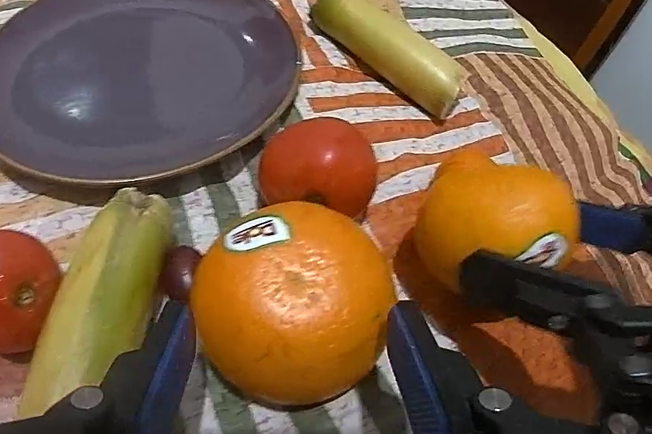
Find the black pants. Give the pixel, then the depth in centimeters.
I can't find the black pants in this picture.

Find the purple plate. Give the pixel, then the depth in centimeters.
135,75, 24 cm

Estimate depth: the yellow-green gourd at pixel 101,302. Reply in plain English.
The range from the camera to the yellow-green gourd at pixel 101,302 is 13 cm.

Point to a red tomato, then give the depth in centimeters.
318,167, 17 cm

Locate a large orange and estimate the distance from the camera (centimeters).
292,300, 12 cm

